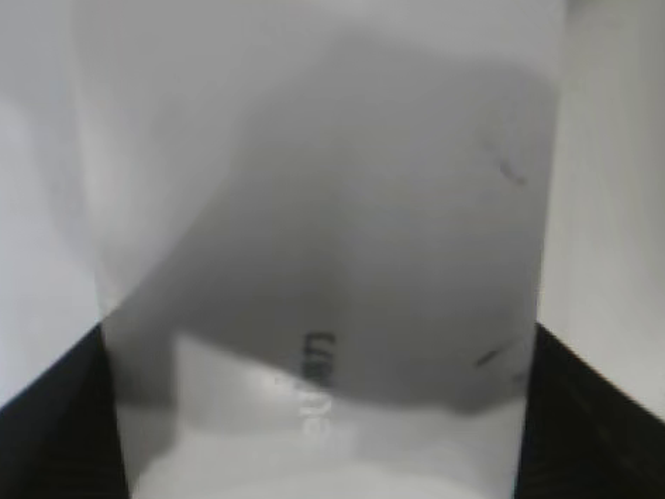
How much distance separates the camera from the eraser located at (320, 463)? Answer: 10.1 cm
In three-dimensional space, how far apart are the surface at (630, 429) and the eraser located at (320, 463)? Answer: 4.2 cm
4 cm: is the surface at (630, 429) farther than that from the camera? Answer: yes
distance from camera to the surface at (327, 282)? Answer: 8.9 cm
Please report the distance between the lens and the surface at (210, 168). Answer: 8.4 cm
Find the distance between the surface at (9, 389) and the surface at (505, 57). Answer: 18.1 cm
